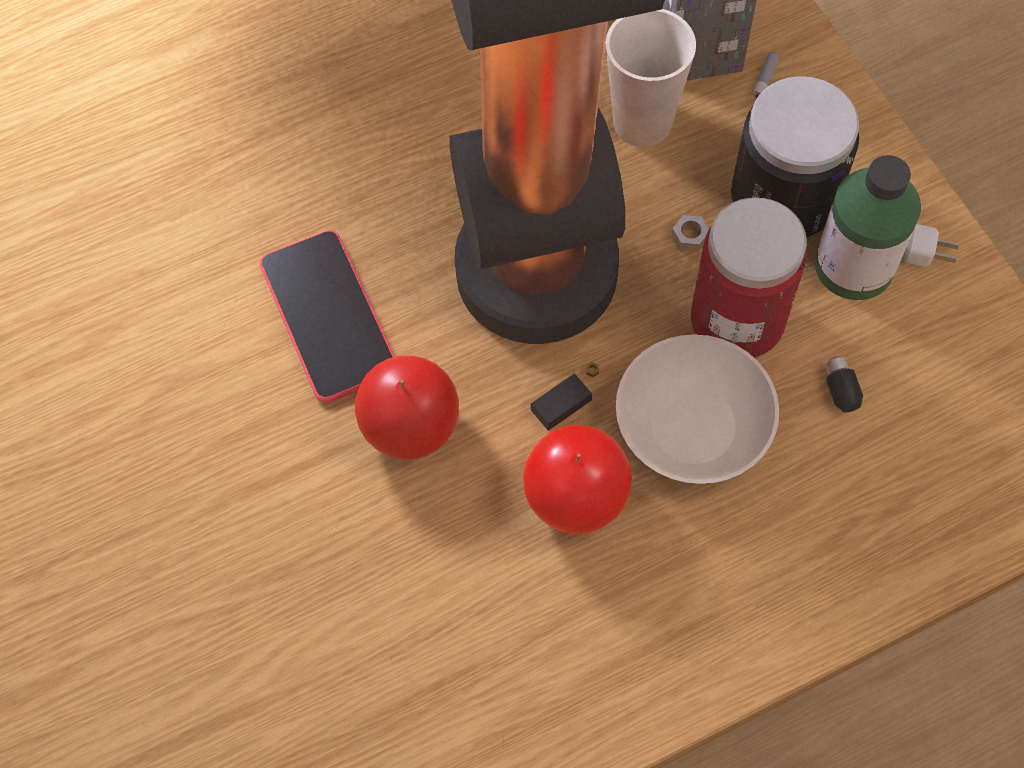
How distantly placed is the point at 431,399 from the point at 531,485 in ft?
0.314

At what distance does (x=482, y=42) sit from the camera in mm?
808

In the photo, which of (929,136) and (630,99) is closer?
(630,99)

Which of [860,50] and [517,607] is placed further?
[860,50]

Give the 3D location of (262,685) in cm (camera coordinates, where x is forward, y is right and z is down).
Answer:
(107.5, -17.7, 21.4)

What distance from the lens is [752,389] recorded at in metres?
1.142

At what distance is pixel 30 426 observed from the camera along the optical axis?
1163mm

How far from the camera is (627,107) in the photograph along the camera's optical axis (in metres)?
1.207

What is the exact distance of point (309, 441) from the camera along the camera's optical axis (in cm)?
115.3

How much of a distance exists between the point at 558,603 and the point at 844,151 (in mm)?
396

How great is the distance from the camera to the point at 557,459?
1.067 meters

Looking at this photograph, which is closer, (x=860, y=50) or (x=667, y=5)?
(x=667, y=5)

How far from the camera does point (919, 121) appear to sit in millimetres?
2277

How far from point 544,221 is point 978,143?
1.402m

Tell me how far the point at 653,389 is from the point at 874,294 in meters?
0.196

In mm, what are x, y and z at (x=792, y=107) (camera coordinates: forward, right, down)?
(1141, 212, -209)

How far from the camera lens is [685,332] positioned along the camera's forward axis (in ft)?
3.893
